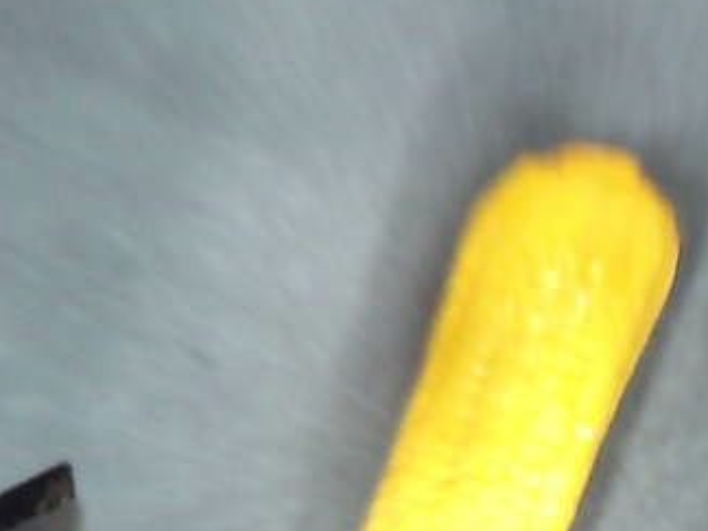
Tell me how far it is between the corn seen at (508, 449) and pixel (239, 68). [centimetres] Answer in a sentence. It comes to 10.6 cm.
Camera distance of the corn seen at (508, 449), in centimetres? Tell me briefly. Estimated at 18.9 cm.
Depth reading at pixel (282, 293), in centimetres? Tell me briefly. Close to 22.3 cm.
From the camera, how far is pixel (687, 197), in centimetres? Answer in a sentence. The camera is 21.2 cm from pixel (687, 197).
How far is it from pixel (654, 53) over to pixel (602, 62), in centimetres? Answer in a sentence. My estimate is 1.1 cm.
